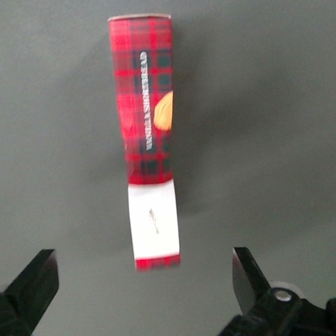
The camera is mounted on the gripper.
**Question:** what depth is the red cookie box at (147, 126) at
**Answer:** Approx. 21.9 centimeters.

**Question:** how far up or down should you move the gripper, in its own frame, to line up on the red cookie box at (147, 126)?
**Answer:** Up by 6.2 centimeters.

